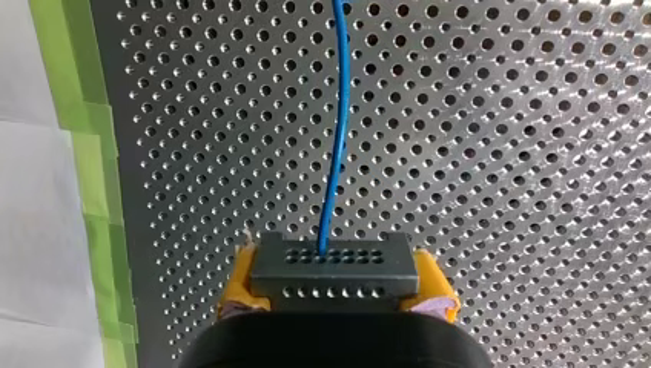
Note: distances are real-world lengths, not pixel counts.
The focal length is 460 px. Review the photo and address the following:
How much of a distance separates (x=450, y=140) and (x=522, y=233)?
10.2 cm

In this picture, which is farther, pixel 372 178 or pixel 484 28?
pixel 372 178

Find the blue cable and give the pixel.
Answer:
[343,111]

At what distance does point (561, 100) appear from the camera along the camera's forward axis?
33.2 cm

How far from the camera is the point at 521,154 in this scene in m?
0.36

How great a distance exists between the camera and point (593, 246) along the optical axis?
0.38 m

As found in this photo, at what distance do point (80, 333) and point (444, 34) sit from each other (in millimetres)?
477

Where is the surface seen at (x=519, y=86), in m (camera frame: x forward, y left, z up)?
(0.332, -0.138, 0.079)

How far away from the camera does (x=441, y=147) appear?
36.5 cm

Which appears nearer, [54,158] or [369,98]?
[369,98]

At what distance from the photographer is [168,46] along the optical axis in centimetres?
35.6

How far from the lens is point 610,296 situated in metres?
0.39

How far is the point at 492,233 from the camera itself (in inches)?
15.32

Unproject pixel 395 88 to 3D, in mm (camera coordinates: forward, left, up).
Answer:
(345, -51, 81)

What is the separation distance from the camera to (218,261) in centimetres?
43.7

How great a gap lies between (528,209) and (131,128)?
13.13 inches

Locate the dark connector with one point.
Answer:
(333,259)

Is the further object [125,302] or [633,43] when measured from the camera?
[125,302]

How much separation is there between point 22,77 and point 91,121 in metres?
0.07
